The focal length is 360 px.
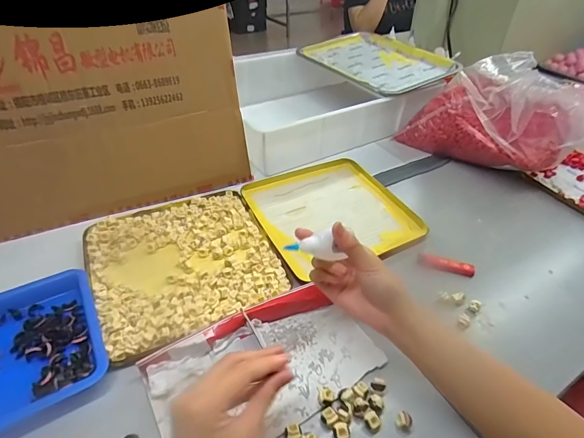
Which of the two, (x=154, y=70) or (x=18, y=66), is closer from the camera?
(x=18, y=66)

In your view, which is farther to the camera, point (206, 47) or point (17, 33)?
point (206, 47)

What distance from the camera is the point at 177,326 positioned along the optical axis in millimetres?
413

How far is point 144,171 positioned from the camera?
58.9 cm

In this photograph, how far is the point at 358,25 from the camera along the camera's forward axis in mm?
1437

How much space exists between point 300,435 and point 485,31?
113.6 centimetres

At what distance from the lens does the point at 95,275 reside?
47.6 centimetres

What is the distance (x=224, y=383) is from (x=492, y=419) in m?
0.257

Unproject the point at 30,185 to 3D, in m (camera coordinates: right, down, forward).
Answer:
(-0.372, -0.047, 0.519)

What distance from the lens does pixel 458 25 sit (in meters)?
1.061

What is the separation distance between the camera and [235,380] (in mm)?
269

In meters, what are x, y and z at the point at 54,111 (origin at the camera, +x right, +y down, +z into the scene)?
(-0.319, -0.145, 0.490)

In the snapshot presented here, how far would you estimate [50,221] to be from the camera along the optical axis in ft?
1.824

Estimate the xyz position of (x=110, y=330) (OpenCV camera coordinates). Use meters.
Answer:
(-0.206, 0.127, 0.412)

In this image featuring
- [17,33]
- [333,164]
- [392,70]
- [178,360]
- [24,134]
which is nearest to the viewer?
[178,360]

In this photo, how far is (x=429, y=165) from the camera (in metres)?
0.715

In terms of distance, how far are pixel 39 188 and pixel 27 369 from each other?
0.855ft

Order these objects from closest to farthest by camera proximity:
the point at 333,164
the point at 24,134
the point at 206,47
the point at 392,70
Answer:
the point at 24,134, the point at 206,47, the point at 333,164, the point at 392,70

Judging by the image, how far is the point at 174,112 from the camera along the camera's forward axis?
1.867ft

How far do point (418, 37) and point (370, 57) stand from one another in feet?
1.243

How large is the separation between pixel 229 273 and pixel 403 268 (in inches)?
9.95

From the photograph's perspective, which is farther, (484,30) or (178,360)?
(484,30)

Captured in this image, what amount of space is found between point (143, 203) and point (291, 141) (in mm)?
274
